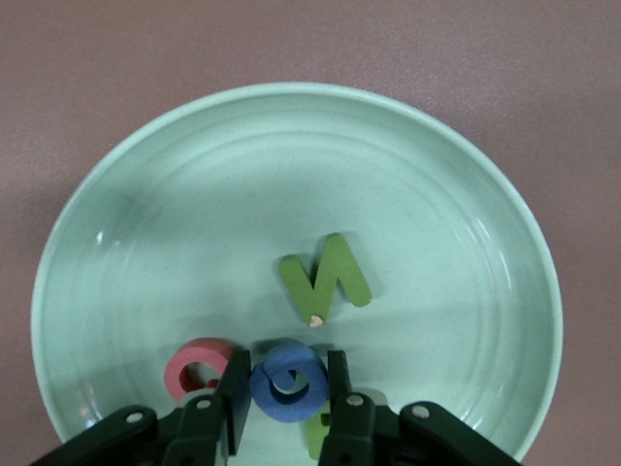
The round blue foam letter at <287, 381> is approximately 3.2cm in width.
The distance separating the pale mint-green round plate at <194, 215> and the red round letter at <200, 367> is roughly 6.7cm.
